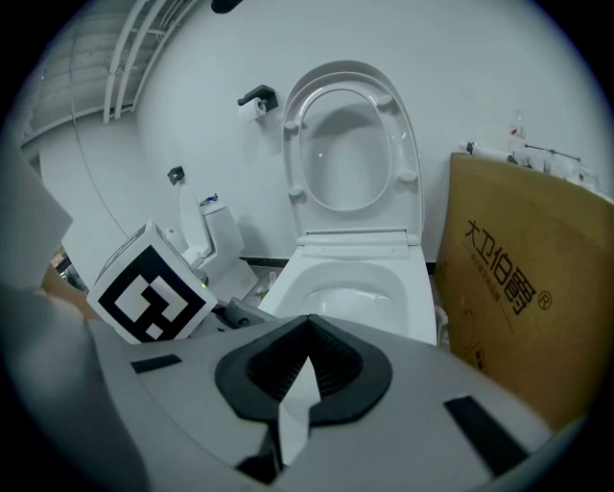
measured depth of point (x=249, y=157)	754 mm
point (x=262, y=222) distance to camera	990 mm
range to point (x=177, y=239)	1261 mm
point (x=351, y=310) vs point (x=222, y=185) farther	point (x=222, y=185)
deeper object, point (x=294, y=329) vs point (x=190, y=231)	point (x=190, y=231)
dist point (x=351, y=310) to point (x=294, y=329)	398 mm
